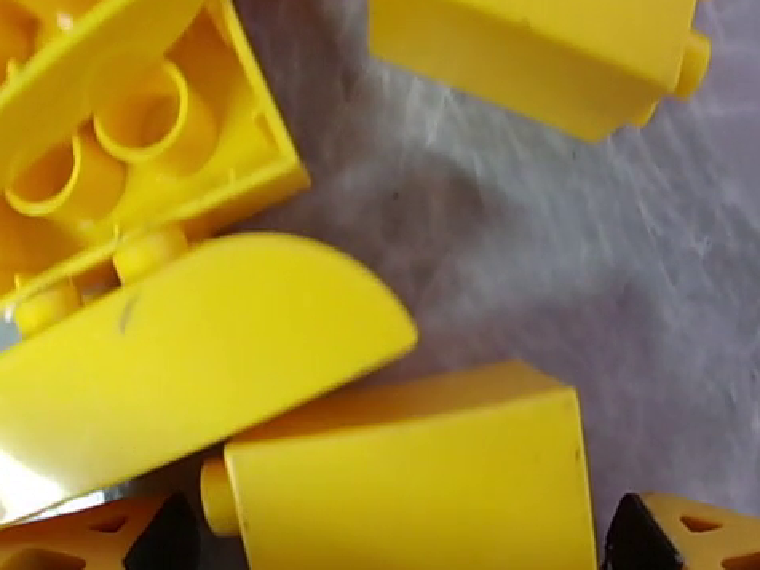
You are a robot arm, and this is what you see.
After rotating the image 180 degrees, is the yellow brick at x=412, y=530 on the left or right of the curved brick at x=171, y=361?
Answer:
left
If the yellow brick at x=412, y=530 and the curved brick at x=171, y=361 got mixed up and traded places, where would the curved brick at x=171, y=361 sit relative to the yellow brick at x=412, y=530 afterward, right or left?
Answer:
right
